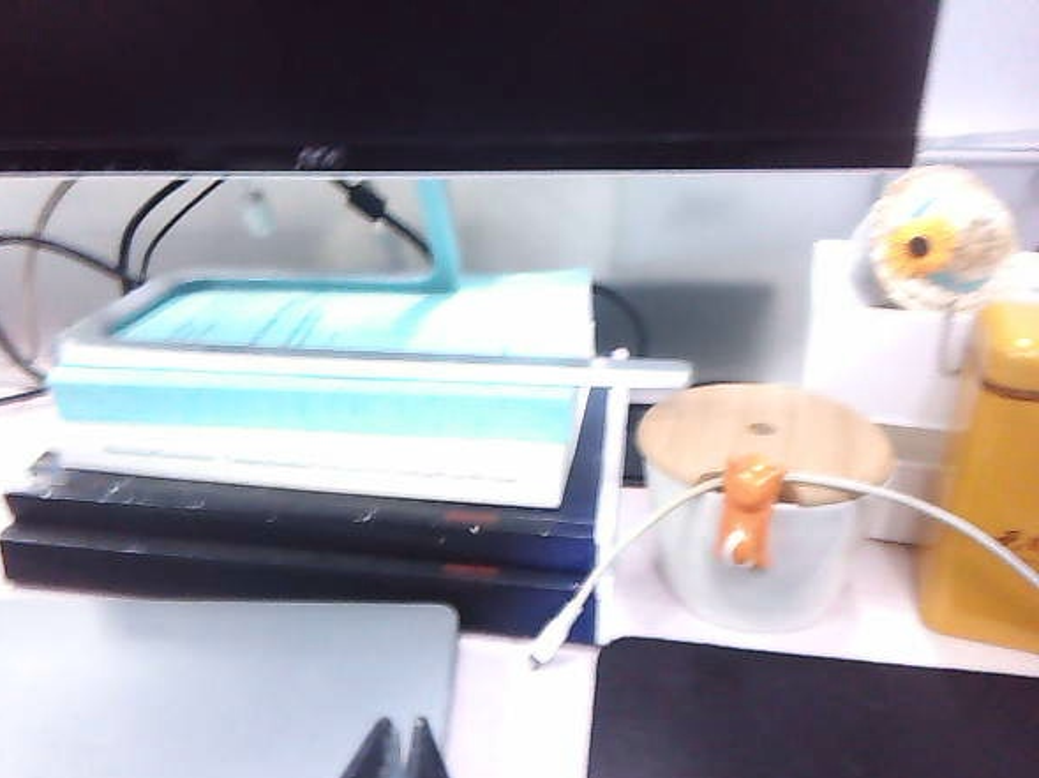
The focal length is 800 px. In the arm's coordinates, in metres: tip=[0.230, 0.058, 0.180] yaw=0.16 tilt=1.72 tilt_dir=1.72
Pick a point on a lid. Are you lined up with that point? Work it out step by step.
Lid: at (801, 431)
Spot straight below the gripper: below the image
Gap right in the image ≈ 0.139 m
Gap up in the image ≈ 0.246 m
Image right, in the arm's axes = (cos(yaw), sin(yaw)) = (cos(0.16), sin(0.16)) = (0.987, 0.159)
Image up, in the arm's axes = (-sin(yaw), cos(yaw)) = (-0.159, 0.987)
Move = gap right × image right + gap up × image up = 0.139 × (0.987, 0.159) + 0.246 × (-0.159, 0.987) = (0.098, 0.265) m
Target = tip + move = (0.230, 0.058) + (0.098, 0.265) = (0.328, 0.323) m
Length of the move = √(0.098² + 0.265²) = 0.283 m
Lined up (within 0.02 m)? 0.283 ≥ 0.02, so no
